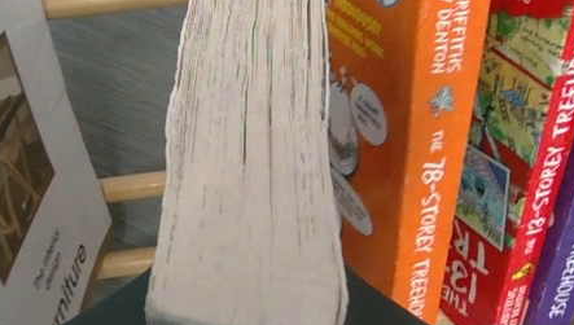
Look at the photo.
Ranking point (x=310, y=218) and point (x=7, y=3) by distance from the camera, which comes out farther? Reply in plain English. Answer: I'd go with point (x=7, y=3).
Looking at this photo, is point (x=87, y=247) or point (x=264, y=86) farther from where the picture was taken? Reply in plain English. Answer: Farther: point (x=87, y=247)
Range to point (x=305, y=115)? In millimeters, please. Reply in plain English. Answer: I'd estimate 99 mm.
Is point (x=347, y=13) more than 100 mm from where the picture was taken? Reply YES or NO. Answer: YES.
